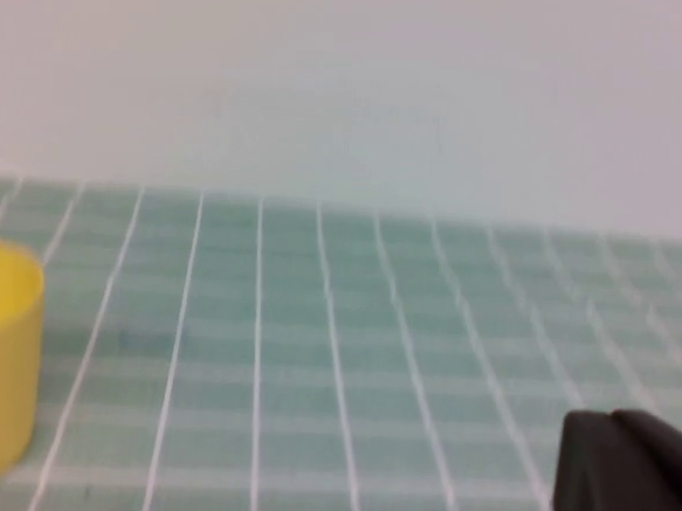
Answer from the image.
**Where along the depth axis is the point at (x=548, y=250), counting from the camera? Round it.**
61 centimeters

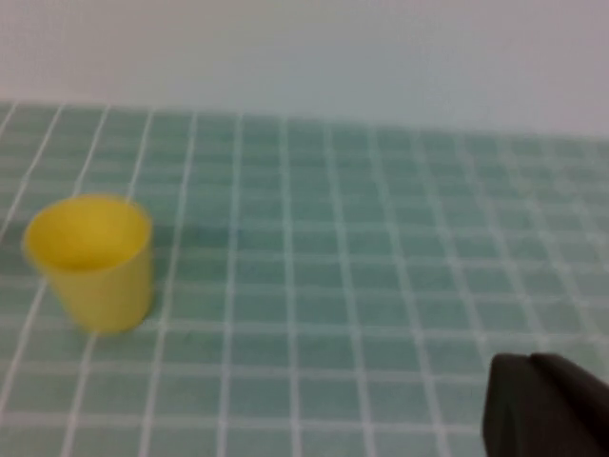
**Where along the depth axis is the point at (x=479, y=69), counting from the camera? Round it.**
62 centimeters

